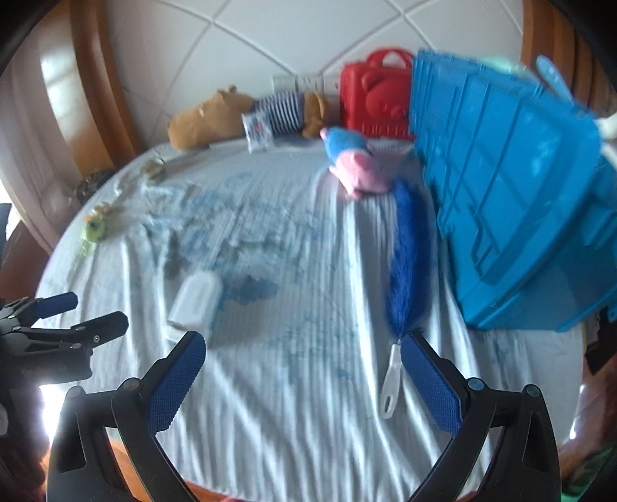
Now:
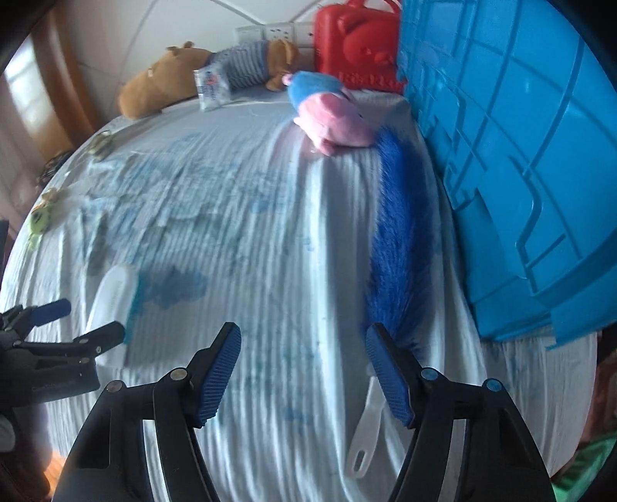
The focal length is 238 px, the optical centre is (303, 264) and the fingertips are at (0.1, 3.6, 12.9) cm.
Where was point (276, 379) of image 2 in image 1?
[330, 350]
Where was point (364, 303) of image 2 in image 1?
[386, 300]
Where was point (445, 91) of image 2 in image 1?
[440, 157]
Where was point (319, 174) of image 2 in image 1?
[352, 214]
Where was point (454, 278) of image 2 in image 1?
[446, 284]
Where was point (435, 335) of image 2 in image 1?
[433, 322]
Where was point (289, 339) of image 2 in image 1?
[338, 323]
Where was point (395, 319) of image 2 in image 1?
[406, 310]
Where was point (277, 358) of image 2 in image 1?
[330, 336]
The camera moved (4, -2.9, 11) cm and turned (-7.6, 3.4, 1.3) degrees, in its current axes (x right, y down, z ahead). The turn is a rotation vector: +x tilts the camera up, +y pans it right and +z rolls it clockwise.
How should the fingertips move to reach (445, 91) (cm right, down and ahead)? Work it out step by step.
Same point in image 1: (440, 157)
Lens distortion: too large to triangulate
Depth by eye ≈ 15.2 cm
Right of the camera ≈ 13.7 cm
Down from the camera ≈ -16.6 cm
Offset = (right, down, depth) − fingertips = (13.7, -16.6, 15.2) − (0.1, 3.6, 12.9) = (13.6, -20.2, 2.3) cm
If I closed now, would that point be between the fingertips? no
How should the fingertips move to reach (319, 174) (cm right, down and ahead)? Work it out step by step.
Same point in image 1: (352, 214)
Lens distortion: too large to triangulate
Depth by eye ≈ 28.6 cm
Right of the camera ≈ 2.0 cm
Down from the camera ≈ -11.3 cm
Offset = (right, down, depth) − fingertips = (2.0, -11.3, 28.6) − (0.1, 3.6, 12.9) = (1.9, -14.9, 15.7) cm
If I closed now, would that point be between the fingertips? no
